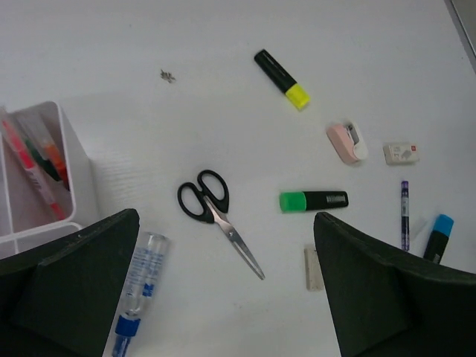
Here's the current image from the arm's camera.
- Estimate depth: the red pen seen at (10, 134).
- Roughly 22.4 centimeters.
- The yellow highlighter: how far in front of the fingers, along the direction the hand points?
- Roughly 30.3 centimeters.
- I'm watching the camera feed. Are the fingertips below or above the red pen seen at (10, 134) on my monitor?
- Below.
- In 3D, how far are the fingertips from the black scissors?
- Roughly 21.8 centimeters.
